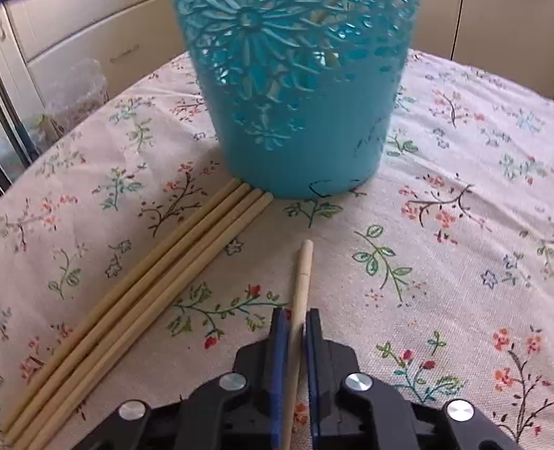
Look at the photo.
hey which is further back, the spot at (385,38) or the spot at (151,18)
Answer:
The spot at (151,18).
At which pixel can you see the single chopstick, and how far away, in inches?
Answer:
(303,268), 5.5 inches
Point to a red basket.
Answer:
No red basket visible.
Locate the basket and estimate the distance from the camera (inches).
Answer:
(294,48), 4.1 inches
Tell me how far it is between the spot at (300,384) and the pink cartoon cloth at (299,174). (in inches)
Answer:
Not in view.
